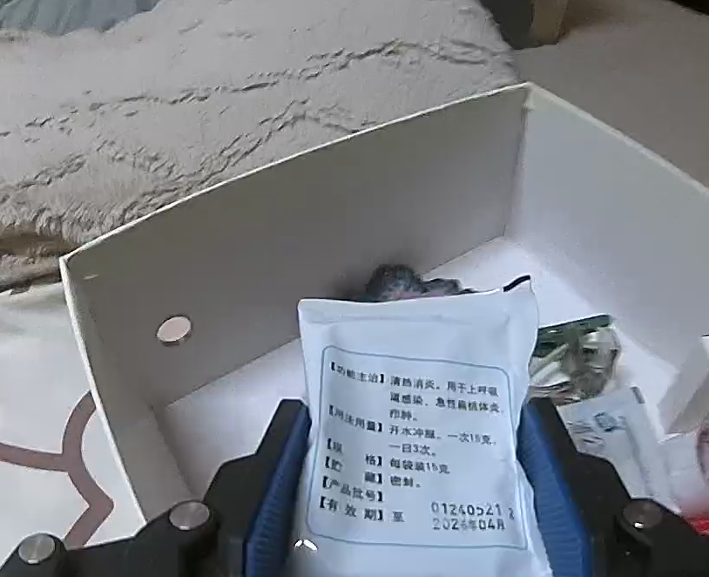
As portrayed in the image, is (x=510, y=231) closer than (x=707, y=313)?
No

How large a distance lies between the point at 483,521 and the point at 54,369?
0.261 metres

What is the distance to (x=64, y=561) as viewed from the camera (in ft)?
0.223

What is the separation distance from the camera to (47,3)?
0.507 metres

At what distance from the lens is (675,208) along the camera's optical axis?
0.226 meters

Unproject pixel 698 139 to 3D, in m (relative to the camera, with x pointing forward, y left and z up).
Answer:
(0.448, -0.347, 0.151)

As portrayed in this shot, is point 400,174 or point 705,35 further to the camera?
point 705,35

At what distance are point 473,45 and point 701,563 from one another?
328 millimetres

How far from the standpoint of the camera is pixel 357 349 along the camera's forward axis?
13.4 cm

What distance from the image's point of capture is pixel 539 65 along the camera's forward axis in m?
0.562

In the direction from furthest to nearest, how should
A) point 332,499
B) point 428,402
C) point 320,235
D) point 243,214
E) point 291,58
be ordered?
point 291,58 → point 320,235 → point 243,214 → point 428,402 → point 332,499

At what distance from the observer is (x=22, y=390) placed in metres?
0.260

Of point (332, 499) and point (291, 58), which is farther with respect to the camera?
point (291, 58)

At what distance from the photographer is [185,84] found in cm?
33.1

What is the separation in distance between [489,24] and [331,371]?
12.13 inches

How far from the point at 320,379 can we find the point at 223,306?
0.139 meters

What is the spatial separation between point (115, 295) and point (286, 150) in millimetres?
129

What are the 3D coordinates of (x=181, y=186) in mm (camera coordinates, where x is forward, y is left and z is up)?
(290, 99, 57)

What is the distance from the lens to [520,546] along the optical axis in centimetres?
9.6

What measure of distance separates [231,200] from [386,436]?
140 mm

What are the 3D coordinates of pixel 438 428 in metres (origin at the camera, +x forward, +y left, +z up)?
(0.119, -0.019, -0.032)

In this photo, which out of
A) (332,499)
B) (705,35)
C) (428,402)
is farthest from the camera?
(705,35)

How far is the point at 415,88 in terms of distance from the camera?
0.301 meters
